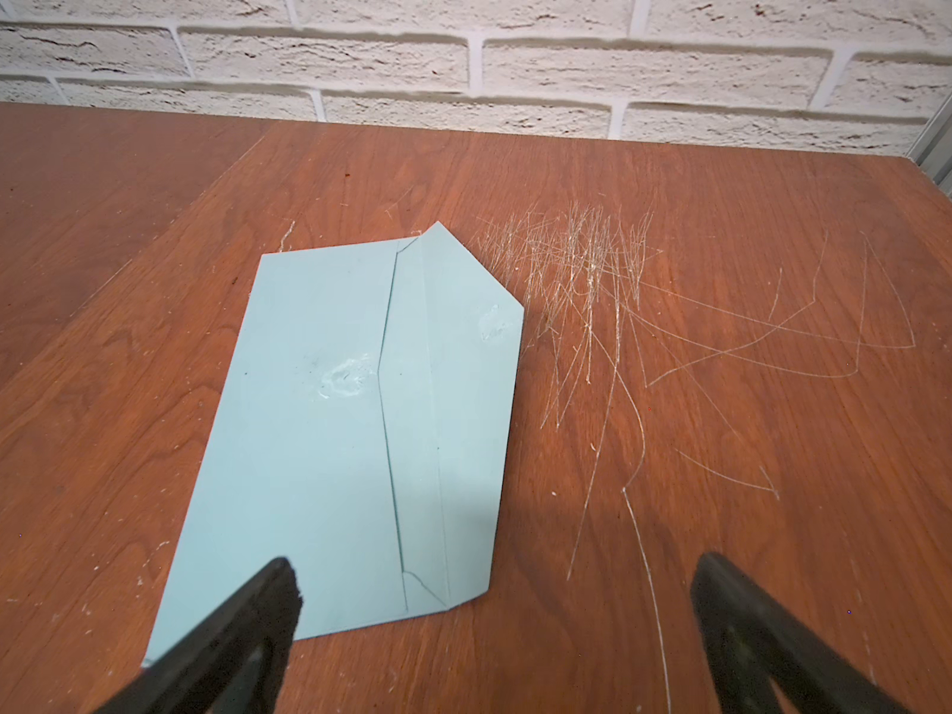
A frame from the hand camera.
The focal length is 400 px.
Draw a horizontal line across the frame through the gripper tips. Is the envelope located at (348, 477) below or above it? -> In the frame, the envelope located at (348, 477) is above the gripper tips.
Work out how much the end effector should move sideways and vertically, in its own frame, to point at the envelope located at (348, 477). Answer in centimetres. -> Move 6.4 centimetres left and 4.4 centimetres down.
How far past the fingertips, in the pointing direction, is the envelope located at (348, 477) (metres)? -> Estimated 0.078 metres.
